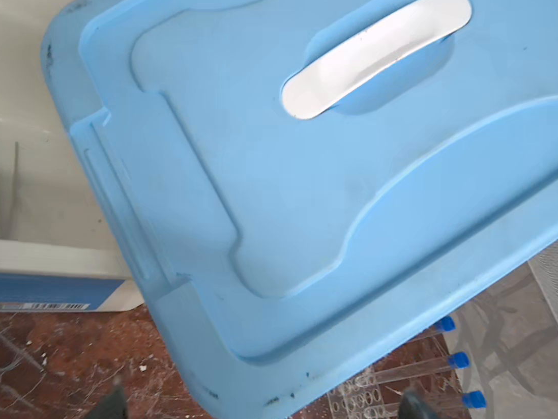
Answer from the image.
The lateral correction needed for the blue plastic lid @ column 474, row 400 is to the right.
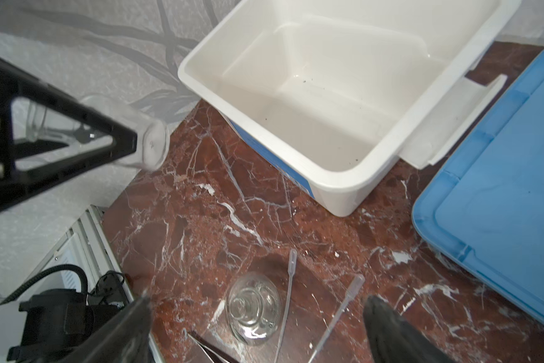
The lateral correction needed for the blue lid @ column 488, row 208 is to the right.
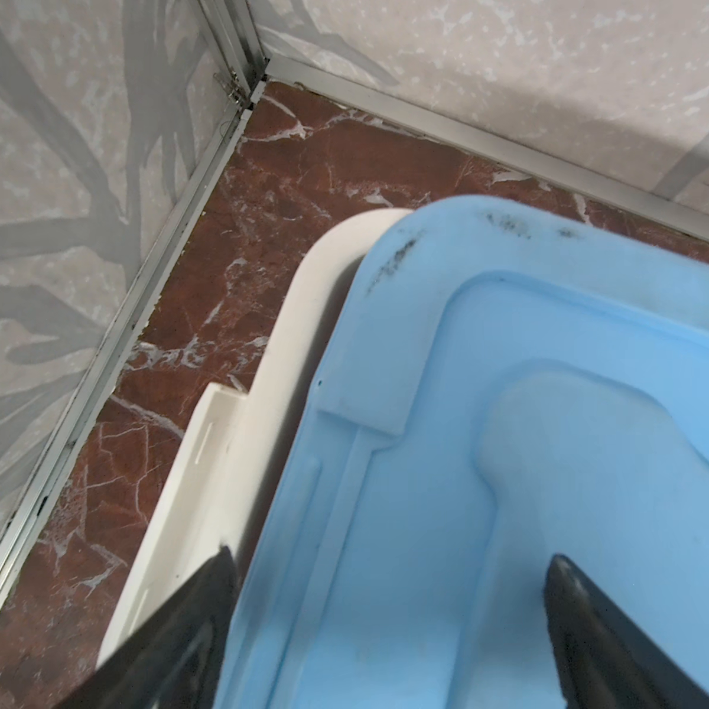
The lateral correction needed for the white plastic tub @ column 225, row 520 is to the left.
